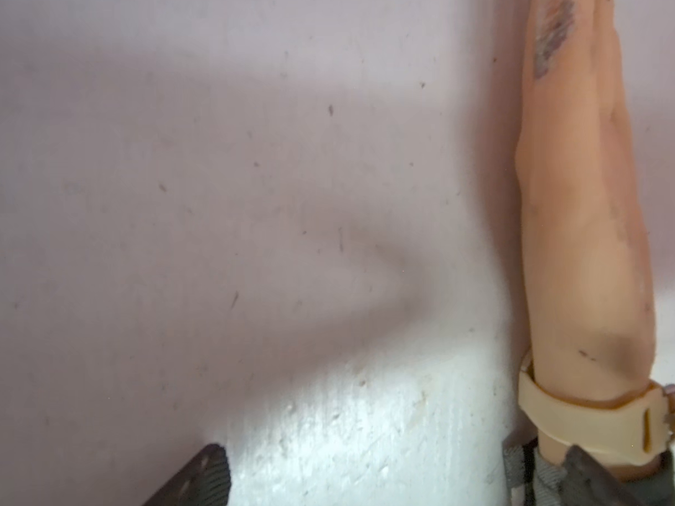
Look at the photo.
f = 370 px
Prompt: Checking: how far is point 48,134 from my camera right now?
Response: Looks like 87 millimetres.

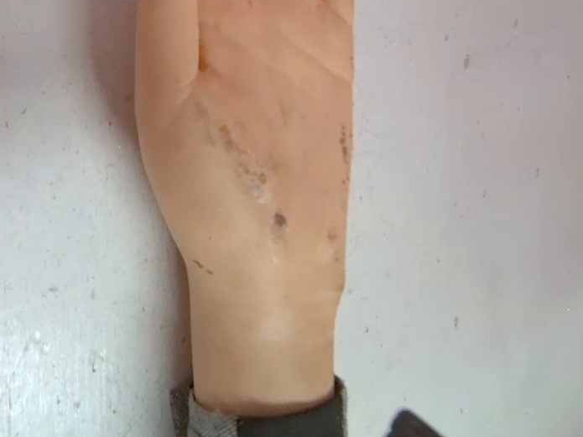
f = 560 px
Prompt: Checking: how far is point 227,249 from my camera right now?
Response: Looks like 164 millimetres.

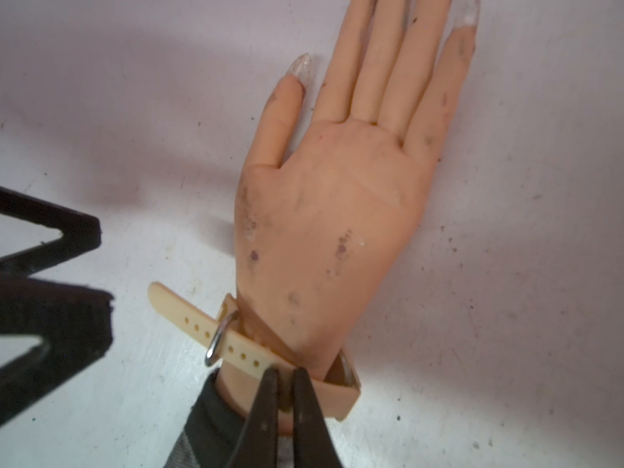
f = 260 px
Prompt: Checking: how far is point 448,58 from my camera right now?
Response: Looks like 118 millimetres.

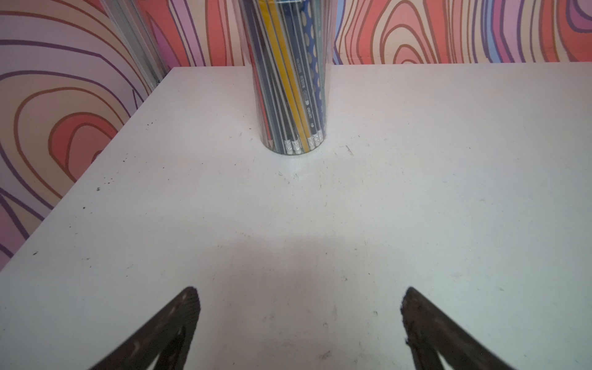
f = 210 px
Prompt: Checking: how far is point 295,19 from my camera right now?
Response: Looks like 155 millimetres.

